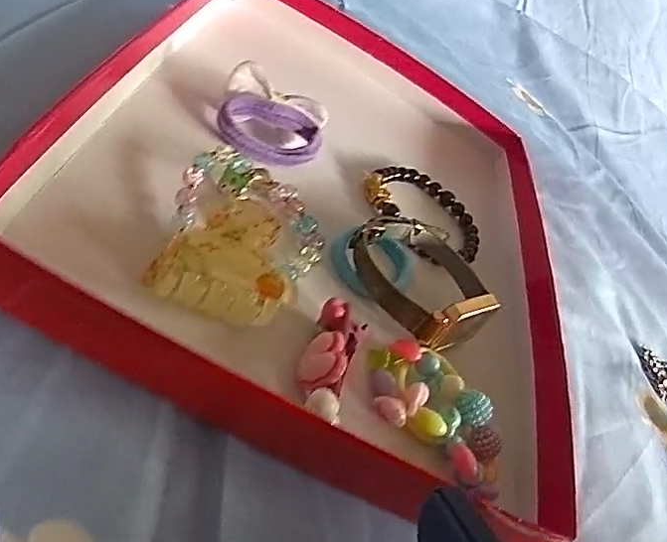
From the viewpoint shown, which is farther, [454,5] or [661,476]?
[454,5]

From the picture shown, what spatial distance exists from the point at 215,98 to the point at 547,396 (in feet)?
0.640

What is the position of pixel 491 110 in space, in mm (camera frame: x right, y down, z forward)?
(119, -117, 431)

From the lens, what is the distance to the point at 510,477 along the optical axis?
0.215 m

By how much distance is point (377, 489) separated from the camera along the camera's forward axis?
17.2 centimetres

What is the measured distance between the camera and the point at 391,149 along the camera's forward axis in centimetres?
33.3

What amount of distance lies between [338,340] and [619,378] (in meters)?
0.207

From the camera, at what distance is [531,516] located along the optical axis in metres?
0.202

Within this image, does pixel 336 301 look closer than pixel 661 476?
Yes

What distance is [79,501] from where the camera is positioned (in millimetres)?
133

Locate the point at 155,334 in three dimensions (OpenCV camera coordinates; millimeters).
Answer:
(-43, 15, 144)

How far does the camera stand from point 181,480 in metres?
0.152

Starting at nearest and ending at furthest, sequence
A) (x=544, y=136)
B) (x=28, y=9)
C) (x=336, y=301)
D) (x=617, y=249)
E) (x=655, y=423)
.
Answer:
(x=336, y=301), (x=28, y=9), (x=655, y=423), (x=617, y=249), (x=544, y=136)

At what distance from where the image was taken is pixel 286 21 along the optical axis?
36.4cm

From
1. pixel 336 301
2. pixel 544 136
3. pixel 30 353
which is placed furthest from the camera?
pixel 544 136

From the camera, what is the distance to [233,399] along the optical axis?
0.156 metres

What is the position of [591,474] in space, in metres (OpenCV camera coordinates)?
(0.116, 0.083, 0.239)

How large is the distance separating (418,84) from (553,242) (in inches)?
5.14

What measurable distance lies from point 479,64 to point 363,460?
430 mm

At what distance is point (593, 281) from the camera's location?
37.2 centimetres

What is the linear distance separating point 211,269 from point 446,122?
0.872 ft

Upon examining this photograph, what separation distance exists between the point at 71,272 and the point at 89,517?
74mm

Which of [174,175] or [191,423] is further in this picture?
[174,175]
